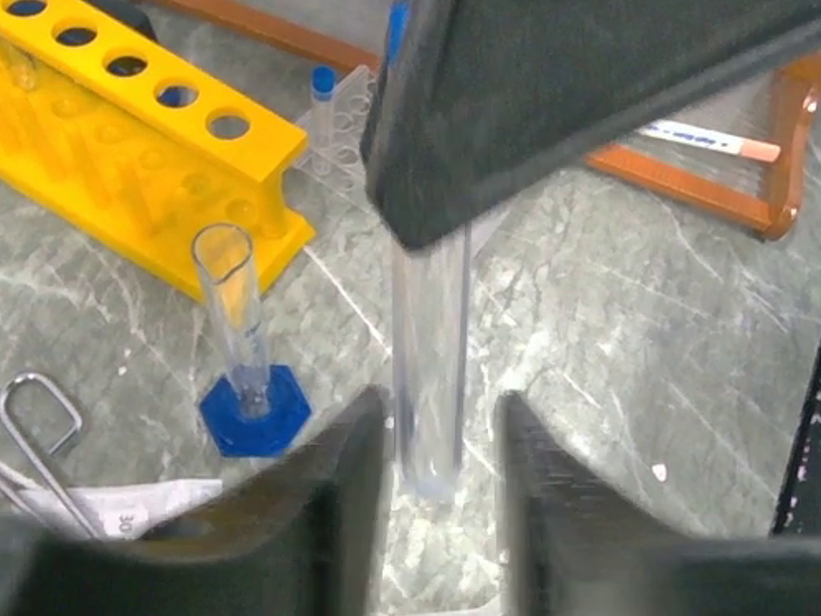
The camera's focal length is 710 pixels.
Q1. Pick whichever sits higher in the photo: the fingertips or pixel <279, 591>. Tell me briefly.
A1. The fingertips are higher in the photo.

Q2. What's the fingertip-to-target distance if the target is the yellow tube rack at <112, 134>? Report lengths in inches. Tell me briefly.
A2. Measured from the fingertips, the yellow tube rack at <112, 134> is 14.7in away.

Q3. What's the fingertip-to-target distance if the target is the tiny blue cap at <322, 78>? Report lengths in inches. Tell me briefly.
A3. Measured from the fingertips, the tiny blue cap at <322, 78> is 11.5in away.

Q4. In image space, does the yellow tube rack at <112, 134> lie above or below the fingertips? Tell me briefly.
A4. The yellow tube rack at <112, 134> appears above the fingertips in the photo.

